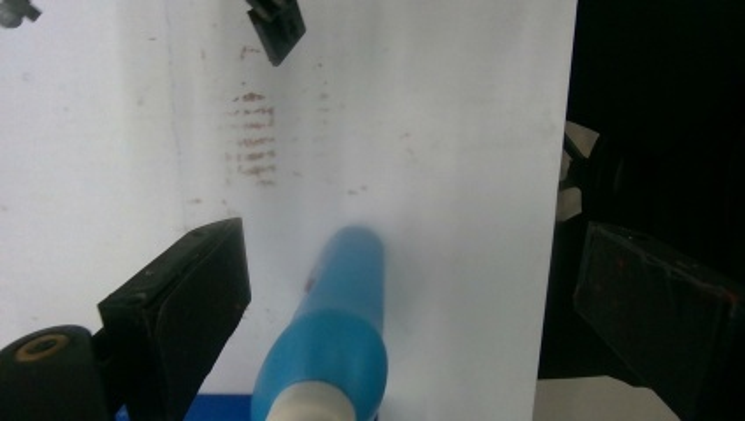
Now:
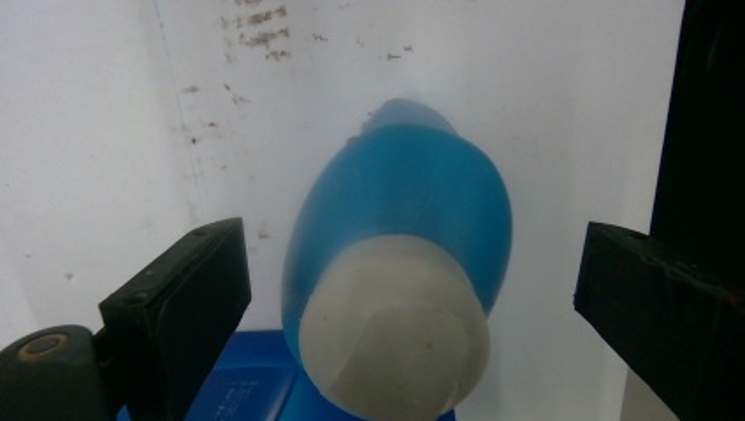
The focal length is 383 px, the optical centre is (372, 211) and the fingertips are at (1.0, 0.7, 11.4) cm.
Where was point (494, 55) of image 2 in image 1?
[428, 196]
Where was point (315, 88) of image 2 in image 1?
[291, 210]
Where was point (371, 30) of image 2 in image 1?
[338, 172]
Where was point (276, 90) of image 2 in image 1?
[261, 208]
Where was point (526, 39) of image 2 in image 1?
[453, 185]
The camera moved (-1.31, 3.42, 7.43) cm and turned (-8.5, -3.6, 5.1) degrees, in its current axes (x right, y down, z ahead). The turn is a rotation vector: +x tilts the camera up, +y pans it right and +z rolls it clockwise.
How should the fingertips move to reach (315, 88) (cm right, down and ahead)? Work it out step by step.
In image 1: (291, 210)
Lens distortion: small
With the camera's turn undone = (291, 210) rotated by (8.5, 3.6, -5.1) degrees = (313, 159)
Shift in y = 159 - 88 = 71 px
Pixels from centre = 159 - 211 = -52 px
Depth = (focal length * move down - pixels from centre * move ahead) / shift = (383 * 3.42 - (-52) * 7.43) / 71 = (1309.86 - (-386.36)) / 71 = 1696.22 / 71 = 23.9 cm
Right of the camera = (x - centre x) * depth / focal length = (315 - 372) * 23.9 / 383 = -3.6 cm
Down from the camera = (y - centre y) * depth / focal length = (88 - 211) * 23.9 / 383 = -7.7 cm
Offset = (right, down, depth) - fingertips = (-3.6, -7.7, 23.9) - (1.0, 0.7, 11.4) = (-4.6, -8.4, 12.5) cm
If I closed now, would that point be between the fingertips? no
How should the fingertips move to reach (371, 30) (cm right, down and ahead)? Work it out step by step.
In image 1: (338, 172)
Lens distortion: small
With the camera's turn undone = (338, 172) rotated by (8.5, 3.6, -5.1) degrees = (356, 116)
Shift in y = 116 - 30 = 86 px
Pixels from centre = 116 - 211 = -95 px
Depth = (focal length * move down - pixels from centre * move ahead) / shift = (383 * 3.42 - (-95) * 7.43) / 86 = (1309.86 - (-705.85)) / 86 = 2015.71 / 86 = 23.4 cm
Right of the camera = (x - centre x) * depth / focal length = (371 - 372) * 23.4 / 383 = -0.1 cm
Down from the camera = (y - centre y) * depth / focal length = (30 - 211) * 23.4 / 383 = -11.1 cm
Offset = (right, down, depth) - fingertips = (-0.1, -11.1, 23.4) - (1.0, 0.7, 11.4) = (-1.1, -11.8, 12.0) cm
If I closed now, would that point be between the fingertips? no
